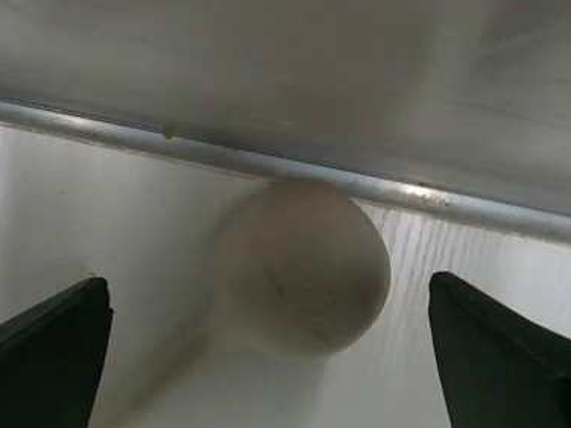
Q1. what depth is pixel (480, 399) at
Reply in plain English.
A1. Around 0.111 meters.

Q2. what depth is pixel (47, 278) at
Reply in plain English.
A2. Around 0.157 meters.

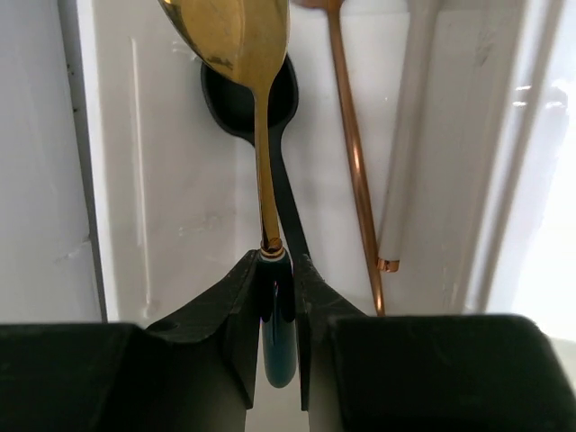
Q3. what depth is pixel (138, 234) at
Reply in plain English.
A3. Around 0.147 meters.

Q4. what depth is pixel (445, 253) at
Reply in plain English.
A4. Around 0.170 meters.

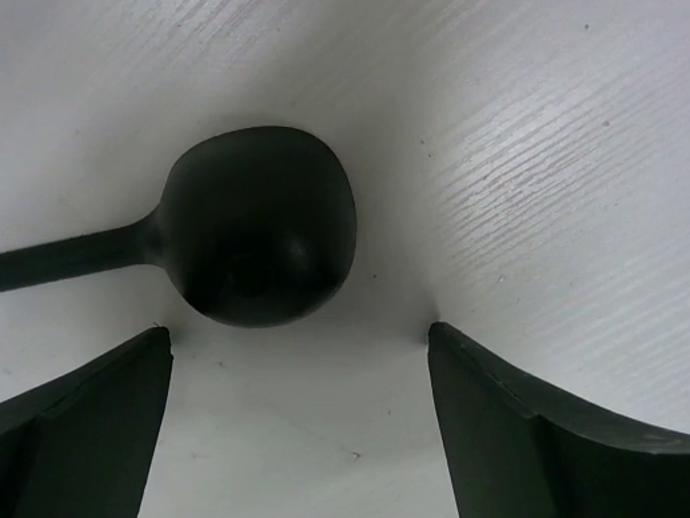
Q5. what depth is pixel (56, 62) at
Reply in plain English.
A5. Around 0.111 meters.

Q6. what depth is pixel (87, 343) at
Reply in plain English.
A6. Around 0.149 meters.

